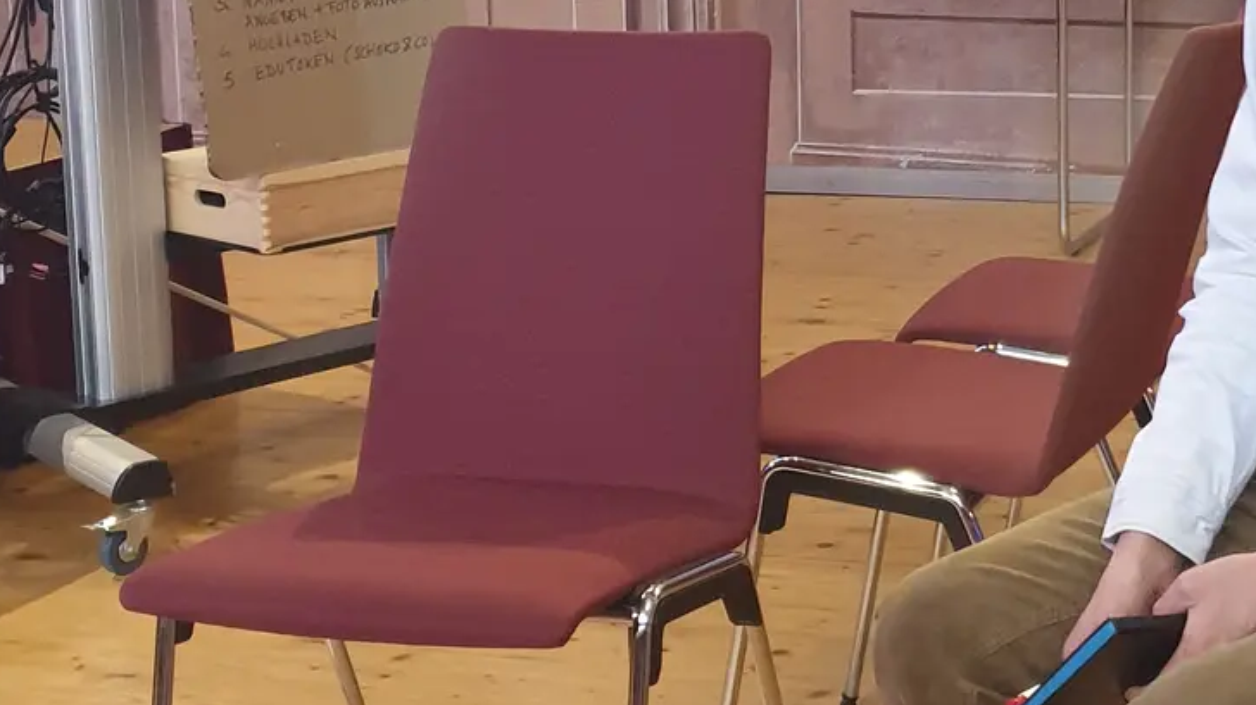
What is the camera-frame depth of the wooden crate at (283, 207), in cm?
408.6
